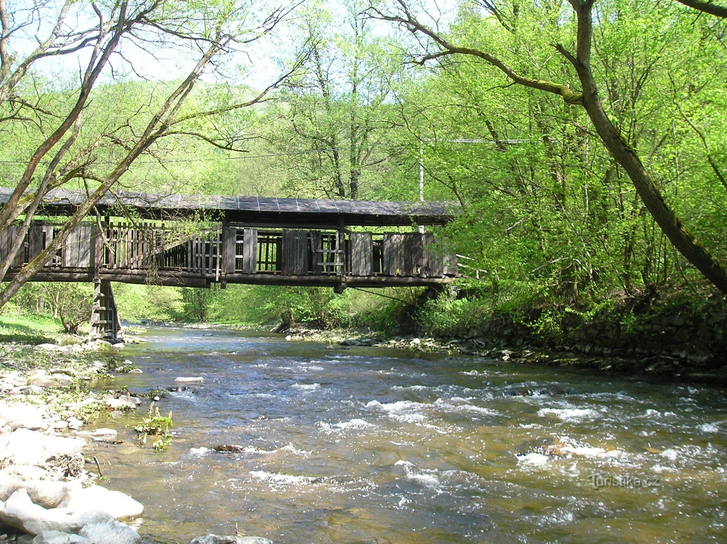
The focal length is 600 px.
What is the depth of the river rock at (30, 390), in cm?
779.3
